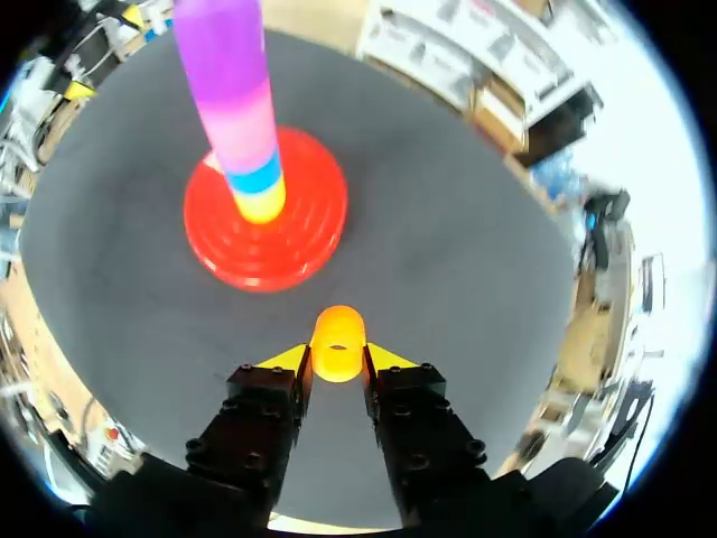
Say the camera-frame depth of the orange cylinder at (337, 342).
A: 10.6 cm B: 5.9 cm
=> A
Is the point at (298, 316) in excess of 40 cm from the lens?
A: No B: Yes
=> A
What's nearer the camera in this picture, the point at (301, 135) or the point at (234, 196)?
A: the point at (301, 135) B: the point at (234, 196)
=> B
